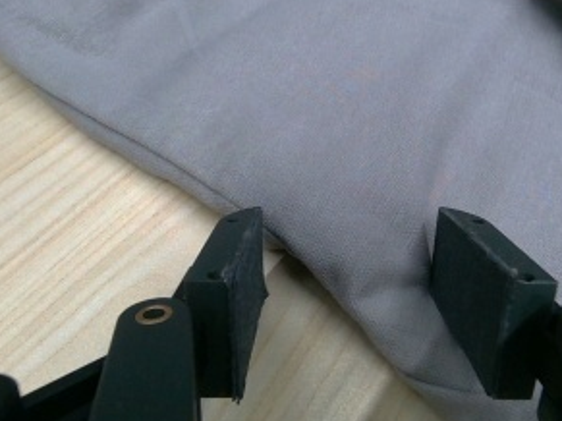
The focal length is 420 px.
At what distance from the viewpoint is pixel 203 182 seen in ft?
0.362

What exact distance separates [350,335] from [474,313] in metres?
0.033

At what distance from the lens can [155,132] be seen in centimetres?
12.3

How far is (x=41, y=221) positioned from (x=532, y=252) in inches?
5.20

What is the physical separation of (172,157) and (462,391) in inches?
3.54

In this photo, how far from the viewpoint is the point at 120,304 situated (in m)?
0.111

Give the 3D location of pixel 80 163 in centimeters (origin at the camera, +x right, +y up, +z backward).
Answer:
(-6.2, 1.5, -13.6)

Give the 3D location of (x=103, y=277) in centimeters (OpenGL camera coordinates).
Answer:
(-4.7, -1.8, -11.5)

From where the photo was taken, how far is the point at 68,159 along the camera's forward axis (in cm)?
13.7

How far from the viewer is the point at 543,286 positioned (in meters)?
0.063

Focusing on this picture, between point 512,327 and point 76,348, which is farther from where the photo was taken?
point 76,348

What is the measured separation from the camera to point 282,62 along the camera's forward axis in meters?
0.141

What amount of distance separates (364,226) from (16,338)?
0.090m

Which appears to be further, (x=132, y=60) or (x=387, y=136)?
(x=132, y=60)

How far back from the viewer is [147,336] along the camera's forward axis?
62 millimetres

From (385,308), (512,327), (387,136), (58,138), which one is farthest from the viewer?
(58,138)

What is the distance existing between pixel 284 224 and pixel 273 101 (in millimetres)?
47

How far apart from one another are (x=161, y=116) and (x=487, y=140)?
96mm

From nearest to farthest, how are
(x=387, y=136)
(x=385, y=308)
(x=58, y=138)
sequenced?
1. (x=385, y=308)
2. (x=387, y=136)
3. (x=58, y=138)

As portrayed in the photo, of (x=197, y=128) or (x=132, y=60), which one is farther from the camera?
(x=132, y=60)

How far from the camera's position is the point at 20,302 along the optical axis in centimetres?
11.3

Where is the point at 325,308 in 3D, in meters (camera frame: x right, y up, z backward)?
(0.011, -0.024, -0.100)

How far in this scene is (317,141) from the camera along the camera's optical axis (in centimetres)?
11.8
